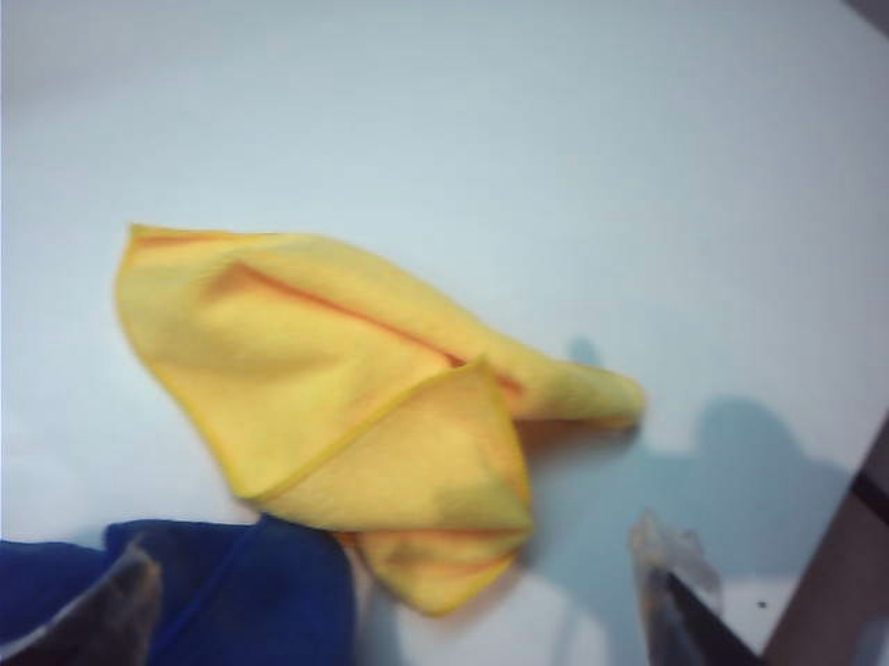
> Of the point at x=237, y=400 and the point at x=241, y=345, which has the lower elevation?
the point at x=237, y=400
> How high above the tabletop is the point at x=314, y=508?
3.9 centimetres
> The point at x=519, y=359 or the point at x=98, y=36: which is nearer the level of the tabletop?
the point at x=98, y=36
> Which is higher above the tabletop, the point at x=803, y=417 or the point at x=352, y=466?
the point at x=352, y=466
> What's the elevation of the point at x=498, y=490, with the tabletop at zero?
4.1 centimetres
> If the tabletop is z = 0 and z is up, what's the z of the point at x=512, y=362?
5.4 centimetres
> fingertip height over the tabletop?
18.6 centimetres
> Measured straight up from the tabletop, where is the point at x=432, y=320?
5.3 centimetres
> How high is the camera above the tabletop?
28.5 centimetres
